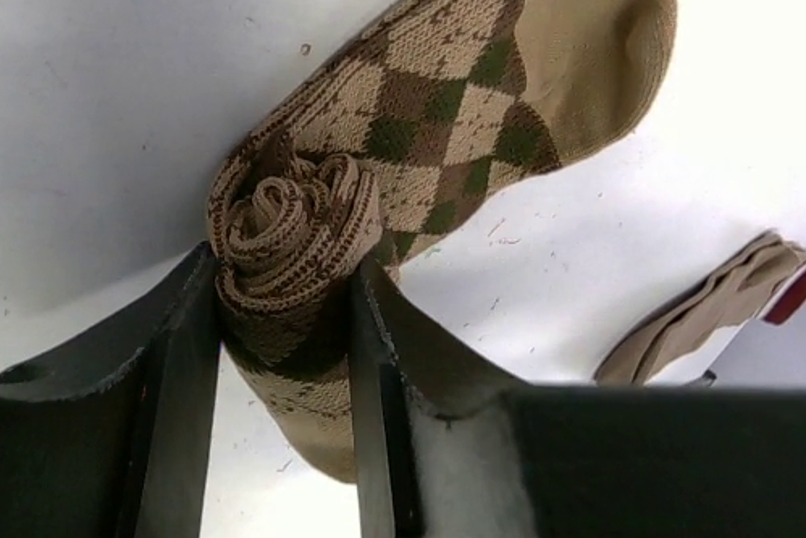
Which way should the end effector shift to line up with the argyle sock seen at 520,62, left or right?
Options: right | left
right
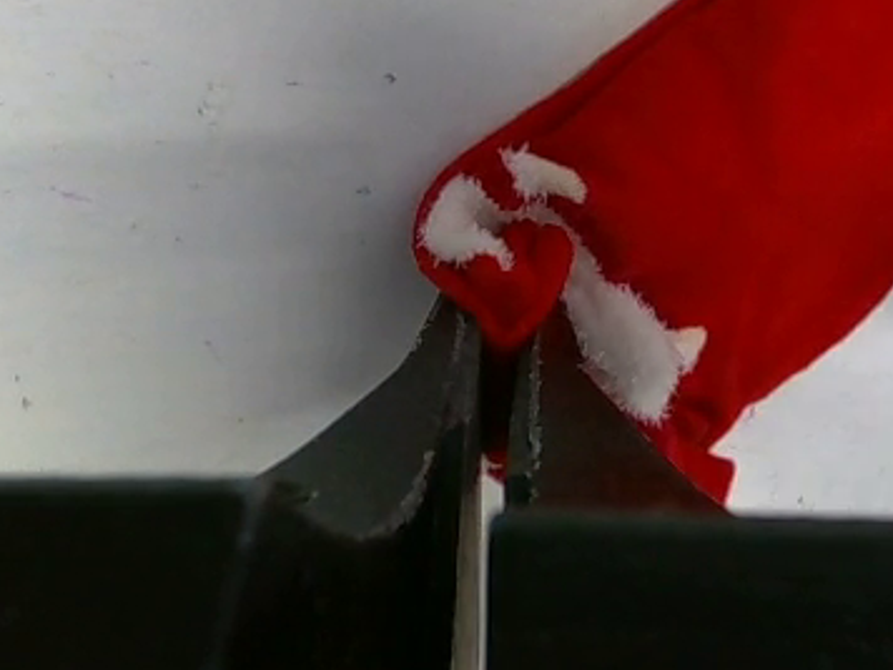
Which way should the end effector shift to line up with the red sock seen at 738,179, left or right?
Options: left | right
right
